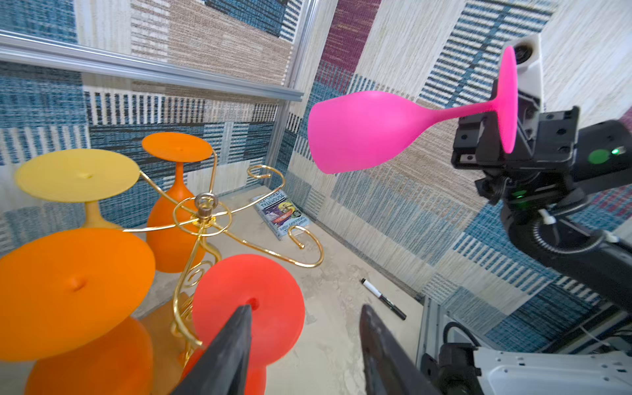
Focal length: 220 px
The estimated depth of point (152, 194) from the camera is 23.1 inches.
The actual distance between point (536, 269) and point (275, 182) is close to 34.2 inches.
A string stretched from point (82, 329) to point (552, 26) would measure 31.6 inches.
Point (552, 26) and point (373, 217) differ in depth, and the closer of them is point (552, 26).
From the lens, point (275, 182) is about 38.7 inches away.
